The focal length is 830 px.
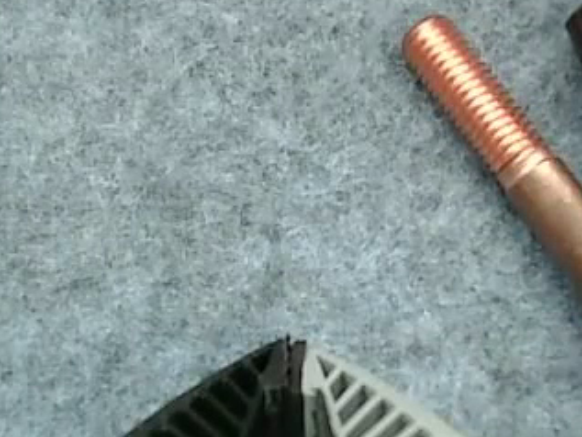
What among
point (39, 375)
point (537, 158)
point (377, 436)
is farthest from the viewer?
point (39, 375)

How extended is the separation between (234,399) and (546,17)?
0.255 feet

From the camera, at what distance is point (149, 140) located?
0.145 metres

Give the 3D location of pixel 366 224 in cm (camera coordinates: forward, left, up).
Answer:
(13.6, -1.2, -0.1)

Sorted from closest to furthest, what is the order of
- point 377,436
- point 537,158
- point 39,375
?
point 377,436 → point 537,158 → point 39,375

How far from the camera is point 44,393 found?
145 mm

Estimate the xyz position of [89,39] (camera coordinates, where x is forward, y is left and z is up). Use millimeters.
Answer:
(148, 35, 31)

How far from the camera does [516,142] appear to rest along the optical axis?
124 mm

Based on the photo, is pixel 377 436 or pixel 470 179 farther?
pixel 470 179

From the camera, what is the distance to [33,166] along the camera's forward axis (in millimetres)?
149

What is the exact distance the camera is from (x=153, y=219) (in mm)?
143

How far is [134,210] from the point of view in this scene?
0.473 feet

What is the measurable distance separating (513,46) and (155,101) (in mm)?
61

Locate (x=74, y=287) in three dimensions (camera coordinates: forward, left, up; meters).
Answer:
(0.145, 0.037, -0.012)

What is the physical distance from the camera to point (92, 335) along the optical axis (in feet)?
0.472

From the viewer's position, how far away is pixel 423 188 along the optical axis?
5.30 inches

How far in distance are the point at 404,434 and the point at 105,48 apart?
0.287ft

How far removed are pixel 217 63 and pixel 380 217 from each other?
1.52 inches

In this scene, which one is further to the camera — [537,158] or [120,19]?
[120,19]

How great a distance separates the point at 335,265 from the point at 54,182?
0.052 metres

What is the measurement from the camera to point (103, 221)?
0.476 ft
